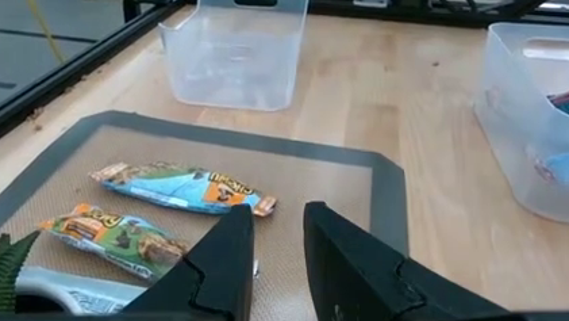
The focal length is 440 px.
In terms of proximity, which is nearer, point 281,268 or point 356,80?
point 281,268

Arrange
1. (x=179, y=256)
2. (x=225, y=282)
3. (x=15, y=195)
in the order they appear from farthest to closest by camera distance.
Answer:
(x=15, y=195) → (x=179, y=256) → (x=225, y=282)

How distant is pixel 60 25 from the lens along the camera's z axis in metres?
3.021

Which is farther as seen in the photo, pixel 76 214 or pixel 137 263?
pixel 76 214

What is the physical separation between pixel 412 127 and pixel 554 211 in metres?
0.136

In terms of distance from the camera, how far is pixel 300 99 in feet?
1.519

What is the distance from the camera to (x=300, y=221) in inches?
12.34

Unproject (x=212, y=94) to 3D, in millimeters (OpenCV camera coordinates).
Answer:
(-74, -68, 441)

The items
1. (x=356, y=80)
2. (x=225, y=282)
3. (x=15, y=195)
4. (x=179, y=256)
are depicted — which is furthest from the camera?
(x=356, y=80)

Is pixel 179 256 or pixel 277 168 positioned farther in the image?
pixel 277 168

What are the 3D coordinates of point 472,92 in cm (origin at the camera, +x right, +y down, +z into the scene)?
(20.2, -7.4, 49.6)

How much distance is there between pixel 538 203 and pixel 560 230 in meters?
0.022

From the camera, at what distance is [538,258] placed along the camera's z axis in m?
0.303

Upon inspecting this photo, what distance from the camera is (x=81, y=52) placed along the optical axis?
0.501m

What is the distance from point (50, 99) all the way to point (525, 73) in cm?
43.1

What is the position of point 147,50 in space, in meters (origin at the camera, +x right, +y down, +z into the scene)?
(-0.180, -0.144, 0.552)

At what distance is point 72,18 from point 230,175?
339.9 centimetres

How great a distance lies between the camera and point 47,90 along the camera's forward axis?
431mm

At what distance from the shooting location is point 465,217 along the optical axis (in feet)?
1.081

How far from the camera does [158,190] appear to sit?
1.017 ft

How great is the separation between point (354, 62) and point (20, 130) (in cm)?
38.1

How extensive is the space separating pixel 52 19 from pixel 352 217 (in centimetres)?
349.5

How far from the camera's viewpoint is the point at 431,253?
11.72 inches
